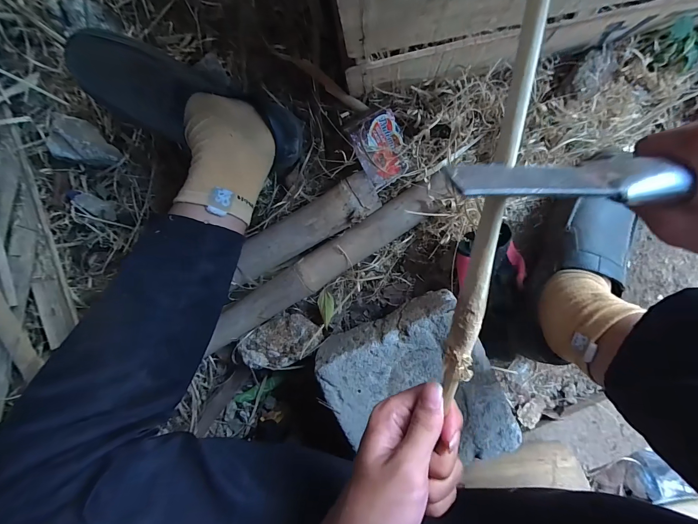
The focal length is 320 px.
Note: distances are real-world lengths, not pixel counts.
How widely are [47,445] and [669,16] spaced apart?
71.8 centimetres

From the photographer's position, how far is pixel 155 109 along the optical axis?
39.3 centimetres

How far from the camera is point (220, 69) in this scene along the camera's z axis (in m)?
0.438

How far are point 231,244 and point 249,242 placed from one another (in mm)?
50

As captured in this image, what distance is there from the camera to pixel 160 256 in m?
0.325

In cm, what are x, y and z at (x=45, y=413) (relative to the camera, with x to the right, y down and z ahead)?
(-26.4, 13.2, 28.1)

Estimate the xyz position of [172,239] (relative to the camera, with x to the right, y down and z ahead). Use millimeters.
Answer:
(-181, -23, 330)

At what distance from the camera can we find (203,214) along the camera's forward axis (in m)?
0.343

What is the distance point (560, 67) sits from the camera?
388mm

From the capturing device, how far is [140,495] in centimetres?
27.7

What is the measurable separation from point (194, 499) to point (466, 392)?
290mm

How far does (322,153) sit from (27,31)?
16.52 inches

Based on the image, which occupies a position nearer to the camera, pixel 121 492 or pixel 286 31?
pixel 121 492

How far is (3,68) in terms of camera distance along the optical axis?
0.437m

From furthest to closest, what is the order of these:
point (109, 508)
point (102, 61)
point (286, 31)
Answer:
point (286, 31) > point (102, 61) > point (109, 508)

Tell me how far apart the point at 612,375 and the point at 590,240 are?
0.544ft

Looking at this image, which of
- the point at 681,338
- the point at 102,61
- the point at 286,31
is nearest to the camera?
the point at 681,338

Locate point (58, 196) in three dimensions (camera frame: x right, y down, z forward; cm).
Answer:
(-42.0, -9.5, 46.8)

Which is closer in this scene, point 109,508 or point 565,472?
point 109,508

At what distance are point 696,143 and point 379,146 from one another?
29.3 centimetres

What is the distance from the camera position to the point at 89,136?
0.454 metres

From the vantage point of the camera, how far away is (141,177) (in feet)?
1.516

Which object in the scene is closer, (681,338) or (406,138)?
(681,338)
